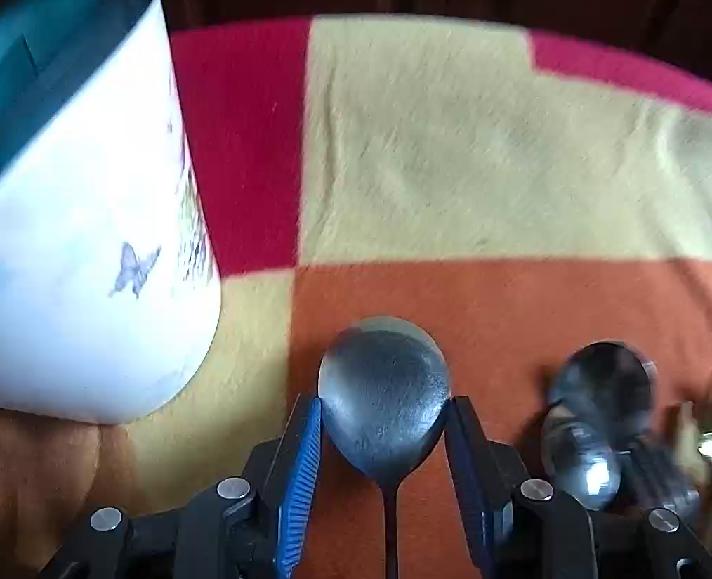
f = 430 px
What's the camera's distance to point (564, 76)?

about 6.3in

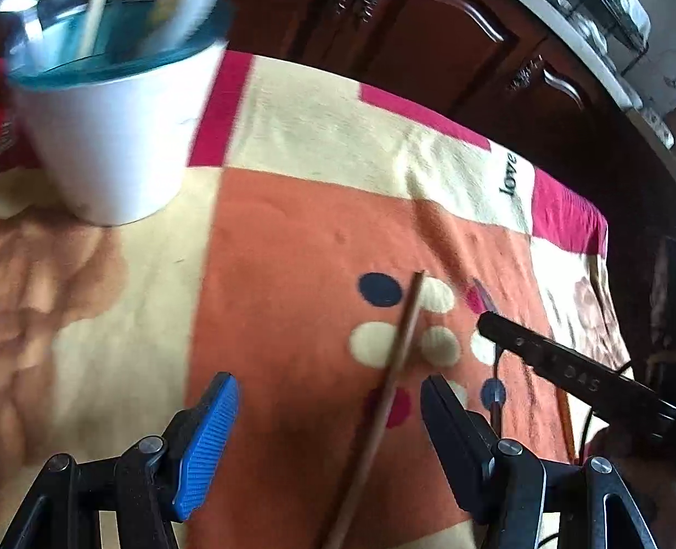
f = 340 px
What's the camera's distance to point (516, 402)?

about 9.6in

